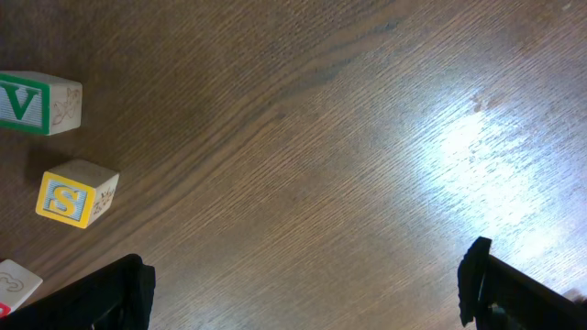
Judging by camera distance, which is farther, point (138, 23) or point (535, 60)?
point (535, 60)

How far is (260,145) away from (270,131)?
0.012 m

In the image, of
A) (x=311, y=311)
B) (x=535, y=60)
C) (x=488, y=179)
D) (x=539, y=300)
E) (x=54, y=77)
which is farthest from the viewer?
(x=311, y=311)

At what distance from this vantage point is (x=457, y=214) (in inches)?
9.48

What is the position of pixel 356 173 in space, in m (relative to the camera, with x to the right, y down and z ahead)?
(0.049, 0.007, 0.223)

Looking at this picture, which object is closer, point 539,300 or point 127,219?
point 539,300

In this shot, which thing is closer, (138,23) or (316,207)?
(138,23)

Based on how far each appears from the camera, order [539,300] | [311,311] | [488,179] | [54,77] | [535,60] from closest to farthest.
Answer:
1. [539,300]
2. [54,77]
3. [535,60]
4. [488,179]
5. [311,311]

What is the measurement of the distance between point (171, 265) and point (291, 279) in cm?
9.7

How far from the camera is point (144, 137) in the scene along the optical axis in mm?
204

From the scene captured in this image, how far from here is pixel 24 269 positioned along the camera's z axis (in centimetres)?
22.7

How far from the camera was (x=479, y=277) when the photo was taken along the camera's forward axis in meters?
0.083

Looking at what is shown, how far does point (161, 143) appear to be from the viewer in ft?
0.676

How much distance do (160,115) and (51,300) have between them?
0.511ft

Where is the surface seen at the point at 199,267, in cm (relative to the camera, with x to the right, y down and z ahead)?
(-7.3, 8.3, 23.8)

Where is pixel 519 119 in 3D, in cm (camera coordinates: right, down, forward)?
(17.1, -3.3, 22.0)

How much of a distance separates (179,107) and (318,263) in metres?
0.161

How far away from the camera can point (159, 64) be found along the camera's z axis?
191mm

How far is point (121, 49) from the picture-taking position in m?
0.186

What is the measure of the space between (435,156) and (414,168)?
0.018 metres

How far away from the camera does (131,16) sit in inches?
7.14

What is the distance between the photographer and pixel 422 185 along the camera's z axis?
23.1cm

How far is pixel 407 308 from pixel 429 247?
0.064 meters
